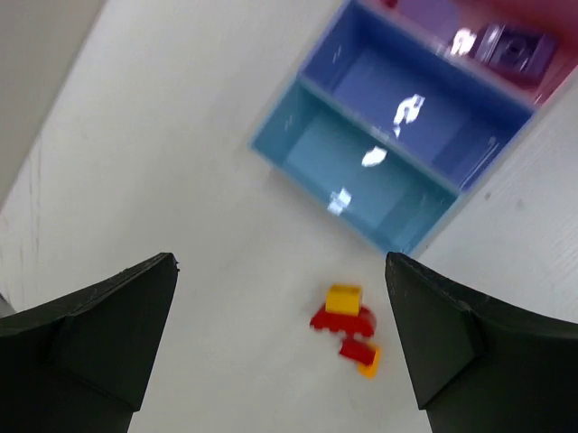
Prompt: If the yellow lego at (344, 298) were reflected across the gripper in the camera view, which side of the gripper would it end up on, right or left?
Response: left

Prompt: On which side of the yellow lego at (344, 298), left or right as the camera sees it, should a brace go so it doesn't tip when the gripper pushes it sideways?
Response: right

